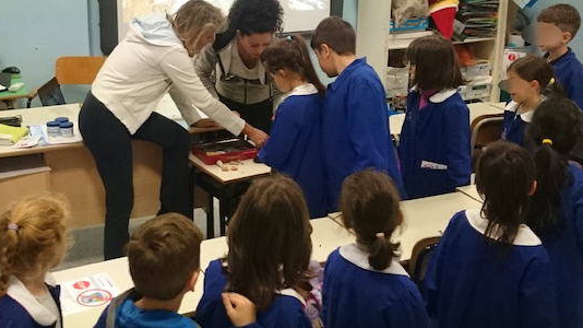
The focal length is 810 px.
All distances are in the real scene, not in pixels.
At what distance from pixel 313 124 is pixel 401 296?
1224 mm

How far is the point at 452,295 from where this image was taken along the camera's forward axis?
2379 millimetres

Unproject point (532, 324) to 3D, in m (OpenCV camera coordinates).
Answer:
(0.67, 0.45, 2.25)

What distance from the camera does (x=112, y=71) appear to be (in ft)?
11.5

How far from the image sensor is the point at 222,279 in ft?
6.09

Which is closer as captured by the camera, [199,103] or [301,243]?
[301,243]

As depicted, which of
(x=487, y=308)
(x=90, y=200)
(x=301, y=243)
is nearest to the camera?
(x=301, y=243)

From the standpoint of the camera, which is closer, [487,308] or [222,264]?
[222,264]

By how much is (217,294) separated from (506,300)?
2.95 ft

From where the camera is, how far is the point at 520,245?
2.24 meters

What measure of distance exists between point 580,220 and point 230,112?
1.67 metres

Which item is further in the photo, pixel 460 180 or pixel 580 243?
pixel 460 180

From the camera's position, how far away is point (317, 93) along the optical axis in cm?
314

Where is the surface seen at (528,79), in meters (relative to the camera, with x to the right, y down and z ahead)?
(0.98, -0.35, 3.28)

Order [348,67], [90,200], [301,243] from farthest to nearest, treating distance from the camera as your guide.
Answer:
[90,200] → [348,67] → [301,243]

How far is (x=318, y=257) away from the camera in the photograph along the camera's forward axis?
2809mm

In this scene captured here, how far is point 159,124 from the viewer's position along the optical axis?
12.0ft

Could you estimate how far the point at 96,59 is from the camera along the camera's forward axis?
16.6 feet

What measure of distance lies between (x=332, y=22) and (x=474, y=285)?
1224mm

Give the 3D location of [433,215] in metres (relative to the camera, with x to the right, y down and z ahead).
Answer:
(0.56, 0.20, 3.16)

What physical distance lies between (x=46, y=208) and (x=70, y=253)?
2459mm

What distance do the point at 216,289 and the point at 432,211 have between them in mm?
1544

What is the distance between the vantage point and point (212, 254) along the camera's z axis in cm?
283
